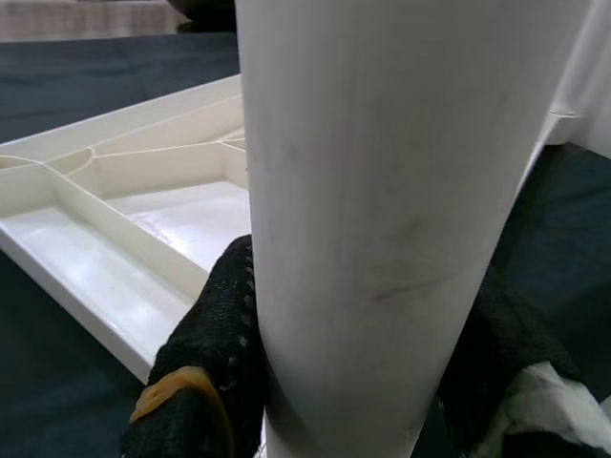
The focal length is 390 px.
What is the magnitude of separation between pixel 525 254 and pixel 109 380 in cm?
25.6

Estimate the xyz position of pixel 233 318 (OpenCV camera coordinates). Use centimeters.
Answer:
(-1.2, 1.5, 6.1)

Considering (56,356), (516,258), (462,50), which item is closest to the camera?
(462,50)

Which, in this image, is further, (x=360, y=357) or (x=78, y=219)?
(x=78, y=219)

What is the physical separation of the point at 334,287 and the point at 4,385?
18.8 cm

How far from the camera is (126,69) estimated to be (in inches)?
20.36

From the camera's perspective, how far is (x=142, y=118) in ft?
1.00

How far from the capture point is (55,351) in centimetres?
17.9

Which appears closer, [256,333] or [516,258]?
[256,333]

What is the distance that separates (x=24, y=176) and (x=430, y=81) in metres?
0.27

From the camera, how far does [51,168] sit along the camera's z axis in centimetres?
24.1

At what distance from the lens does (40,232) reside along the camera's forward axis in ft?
0.74

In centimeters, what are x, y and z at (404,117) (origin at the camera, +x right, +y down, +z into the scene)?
(1.3, -1.5, 5.2)

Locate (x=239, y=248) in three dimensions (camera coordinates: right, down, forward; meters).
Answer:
(-0.014, 0.005, 0.077)

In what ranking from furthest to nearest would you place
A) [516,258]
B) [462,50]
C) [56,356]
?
[516,258]
[56,356]
[462,50]

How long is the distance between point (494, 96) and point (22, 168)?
0.888ft

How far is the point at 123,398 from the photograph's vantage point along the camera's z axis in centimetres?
16.5

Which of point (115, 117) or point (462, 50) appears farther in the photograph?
point (115, 117)

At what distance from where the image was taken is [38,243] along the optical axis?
22.0 centimetres

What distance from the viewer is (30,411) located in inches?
6.29

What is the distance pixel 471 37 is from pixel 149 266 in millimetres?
196

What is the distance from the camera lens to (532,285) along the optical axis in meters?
0.23
